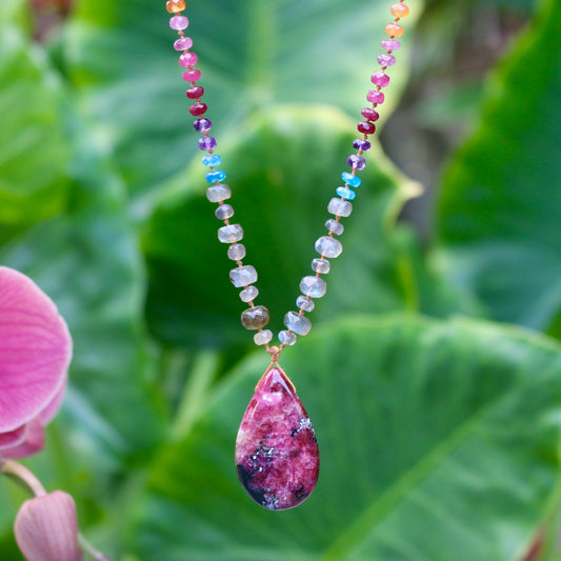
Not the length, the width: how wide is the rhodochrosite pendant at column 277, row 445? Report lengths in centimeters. Approx. 2.4 centimeters.
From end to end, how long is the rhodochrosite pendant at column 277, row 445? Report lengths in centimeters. Approx. 4.2 centimeters.
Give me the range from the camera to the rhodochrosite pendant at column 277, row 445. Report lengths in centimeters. Approx. 32.9 centimeters.
